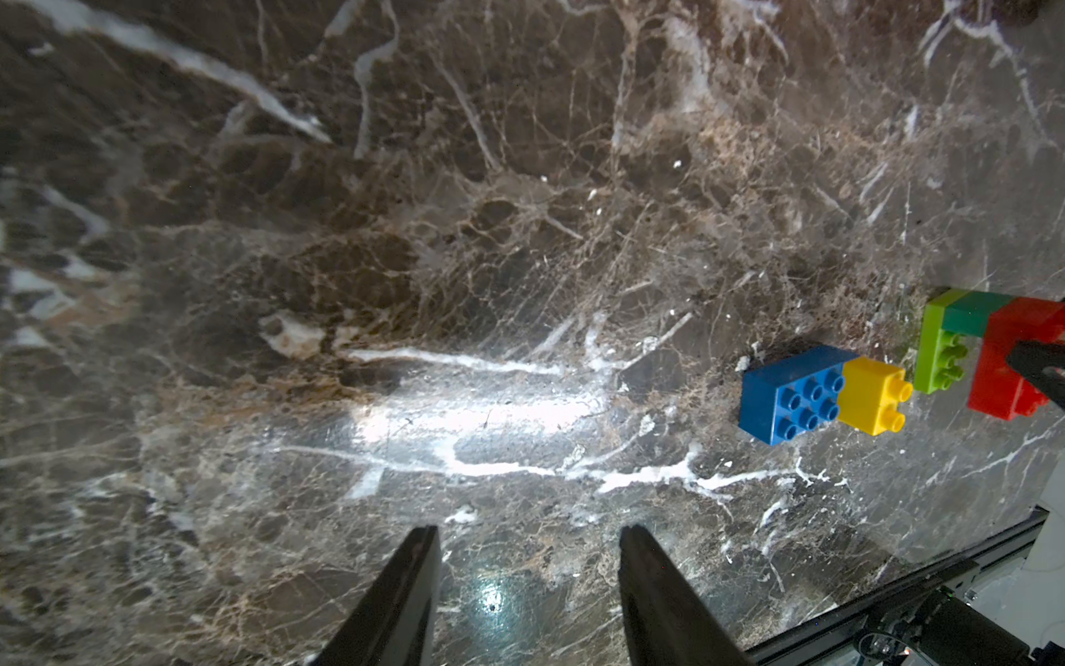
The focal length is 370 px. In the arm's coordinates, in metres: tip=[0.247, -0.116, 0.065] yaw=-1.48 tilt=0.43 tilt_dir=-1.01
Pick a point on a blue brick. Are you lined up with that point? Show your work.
Blue brick: at (790, 398)
Where the gripper would land: (473, 432)
Error right in the picture ≈ 0.150 m
Error up in the picture ≈ -0.005 m (measured in the arm's xy plane; from this camera angle, the point appears above the landing spot)
Picture right, in the arm's axes = (cos(yaw), sin(yaw)) = (cos(-1.48), sin(-1.48)) = (0.091, -0.996)
Picture up, in the arm's axes = (-sin(yaw), cos(yaw)) = (0.996, 0.091)
Move = error right × picture right + error up × picture up = 0.150 × (0.091, -0.996) + (-0.005) × (0.996, 0.091) = (0.009, -0.150) m
New position = tip + move = (0.247, -0.116) + (0.009, -0.150) = (0.256, -0.266) m
Distance to move = √(0.009² + (-0.150)²) = 0.150 m
Lined up (within 0.02 m)? 0.150 ≥ 0.02, so no
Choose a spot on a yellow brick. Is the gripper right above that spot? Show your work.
Yellow brick: at (870, 403)
Where the gripper would land: (473, 432)
Error right in the picture ≈ 0.194 m
Error up in the picture ≈ -0.010 m (measured in the arm's xy plane; from this camera angle, the point appears above the landing spot)
Picture right, in the arm's axes = (cos(yaw), sin(yaw)) = (cos(-1.48), sin(-1.48)) = (0.091, -0.996)
Picture up, in the arm's axes = (-sin(yaw), cos(yaw)) = (0.996, 0.091)
Move = error right × picture right + error up × picture up = 0.194 × (0.091, -0.996) + (-0.010) × (0.996, 0.091) = (0.008, -0.194) m
New position = tip + move = (0.247, -0.116) + (0.008, -0.194) = (0.255, -0.310) m
Distance to move = √(0.008² + (-0.194)²) = 0.194 m
Lined up (within 0.02 m)? 0.194 ≥ 0.02, so no
